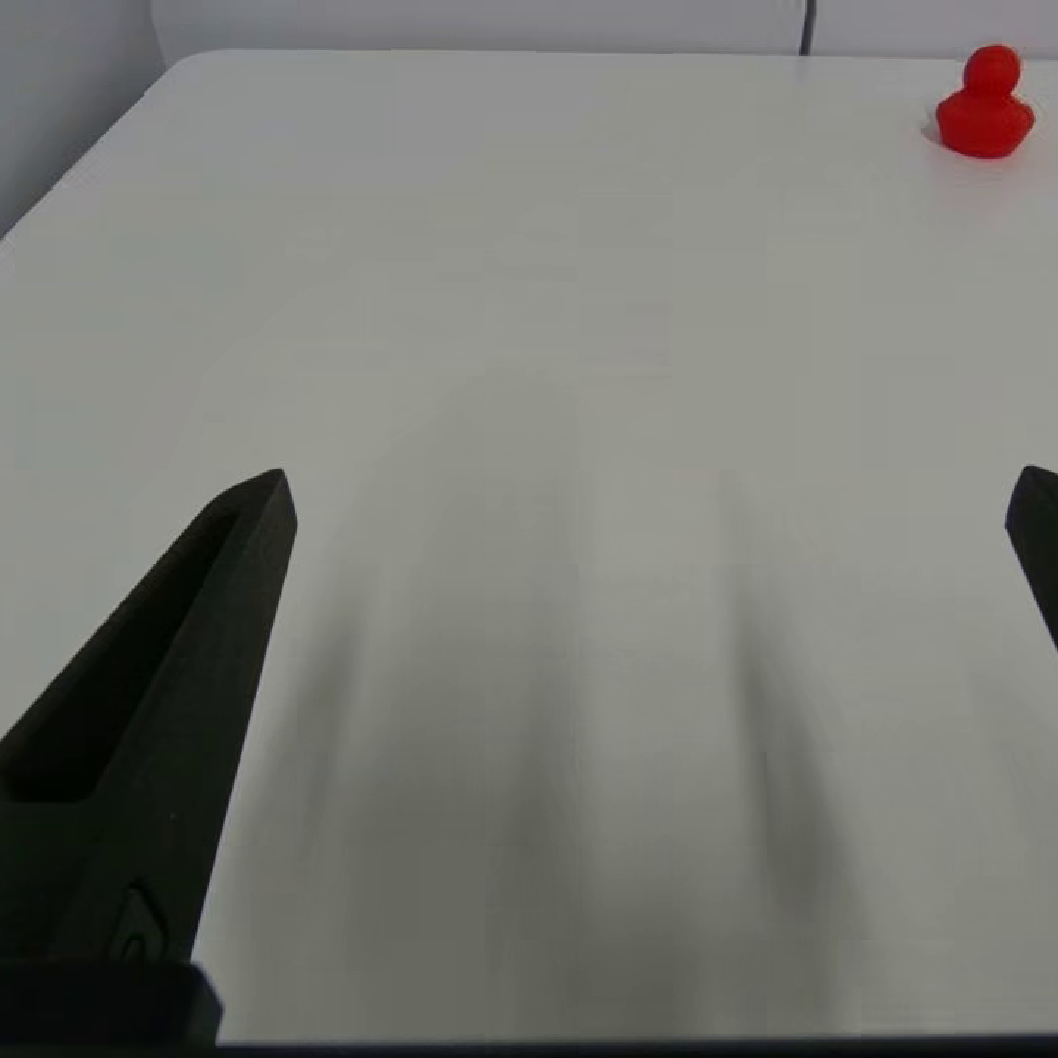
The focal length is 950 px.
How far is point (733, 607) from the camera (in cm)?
25.4
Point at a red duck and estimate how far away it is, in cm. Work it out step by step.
Pixel: (982, 108)
Edge pixels: (962, 86), (1029, 131)
Apparent span = √((1029 − 962)² + (131 − 86)²) = 81 px
True span ≈ 3.9 cm
Distance from the camera = focal length × true span ÷ apparent span = 950 × 3.9 ÷ 81 = 45.7 cm
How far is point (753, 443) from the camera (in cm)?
30.4
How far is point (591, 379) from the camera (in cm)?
32.9
